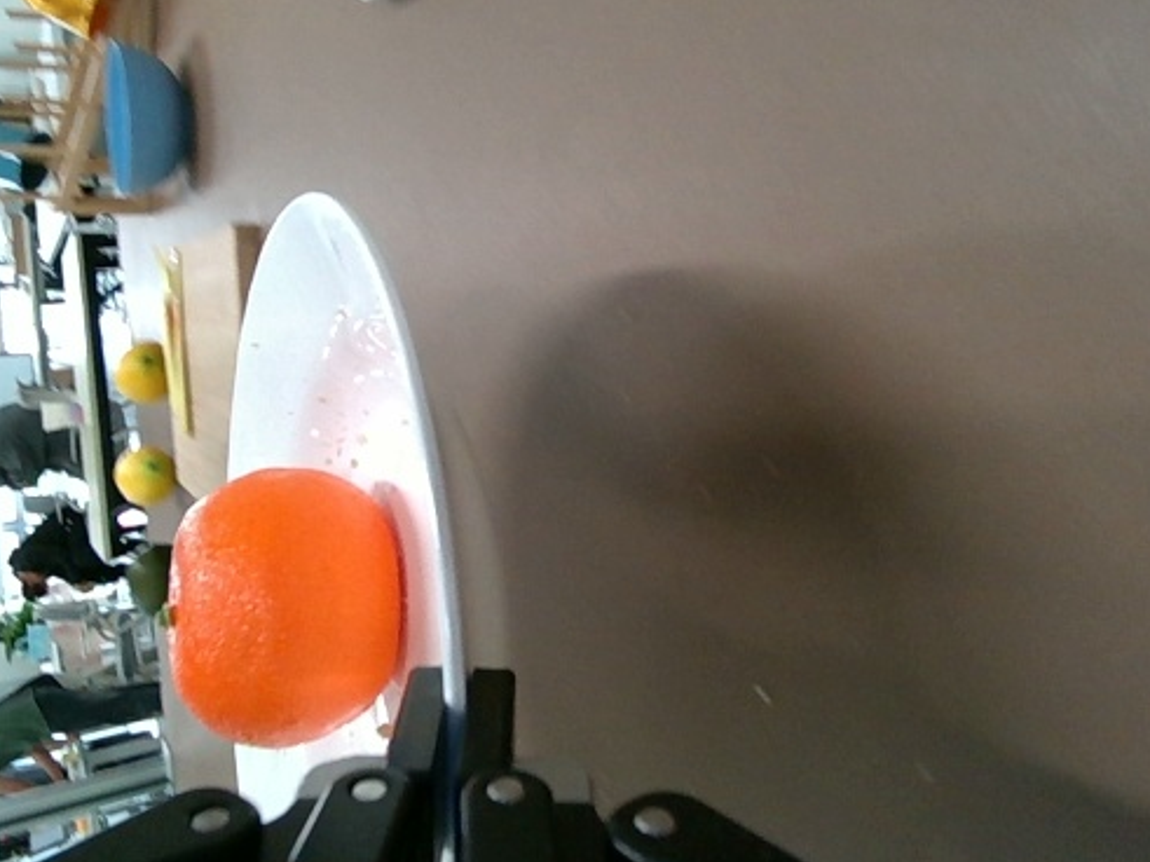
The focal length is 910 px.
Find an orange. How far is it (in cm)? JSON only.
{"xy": [284, 603], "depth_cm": 20.2}
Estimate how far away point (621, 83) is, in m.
0.268
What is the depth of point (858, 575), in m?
0.208
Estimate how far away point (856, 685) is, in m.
0.212
